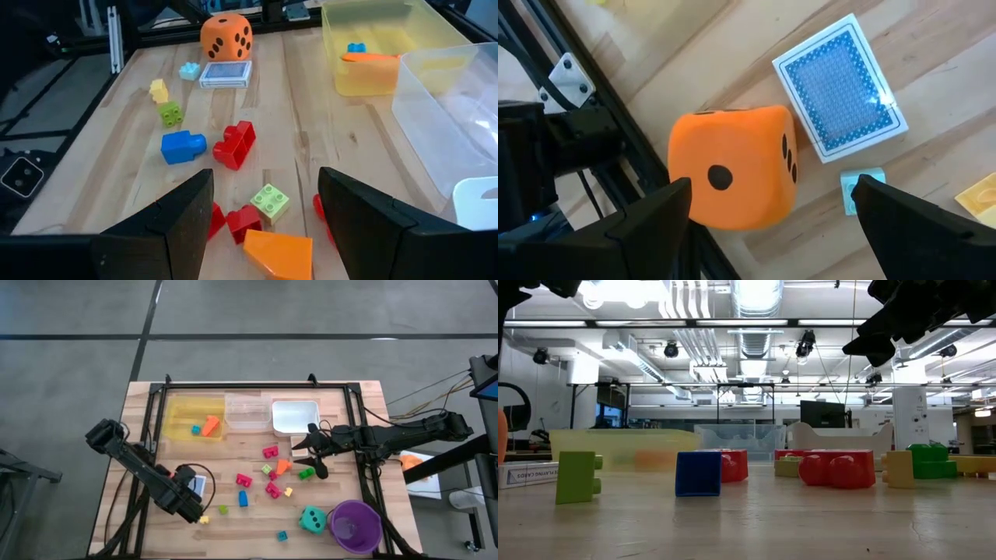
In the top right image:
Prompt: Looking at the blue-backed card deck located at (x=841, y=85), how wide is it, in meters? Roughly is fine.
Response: About 0.07 meters, judging by the image.

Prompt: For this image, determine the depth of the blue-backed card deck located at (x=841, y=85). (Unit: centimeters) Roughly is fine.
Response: Close to 19 centimeters.

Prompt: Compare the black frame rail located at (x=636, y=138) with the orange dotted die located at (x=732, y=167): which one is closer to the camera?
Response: I'd say the orange dotted die.

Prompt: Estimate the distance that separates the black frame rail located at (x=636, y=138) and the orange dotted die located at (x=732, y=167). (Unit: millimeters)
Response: Looks like 151 millimeters.

